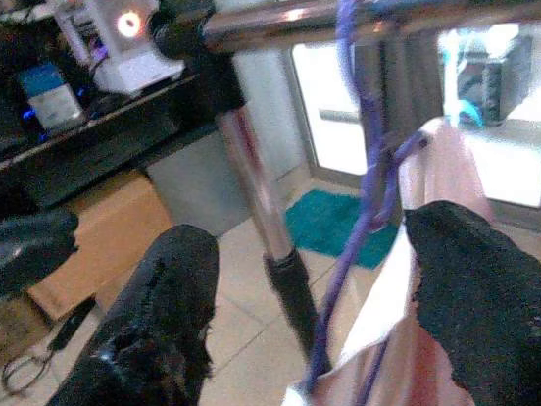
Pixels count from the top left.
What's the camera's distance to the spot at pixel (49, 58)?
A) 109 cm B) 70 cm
A

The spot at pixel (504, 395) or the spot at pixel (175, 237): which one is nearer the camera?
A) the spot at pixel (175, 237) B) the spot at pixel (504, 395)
B

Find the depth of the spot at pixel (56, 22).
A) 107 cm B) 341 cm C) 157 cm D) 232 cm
A

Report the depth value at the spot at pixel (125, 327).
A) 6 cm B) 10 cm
A

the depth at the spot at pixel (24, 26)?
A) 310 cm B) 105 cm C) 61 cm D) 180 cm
B

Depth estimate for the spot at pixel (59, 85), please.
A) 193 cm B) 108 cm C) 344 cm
B

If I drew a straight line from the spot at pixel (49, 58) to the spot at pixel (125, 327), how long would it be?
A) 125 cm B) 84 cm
A

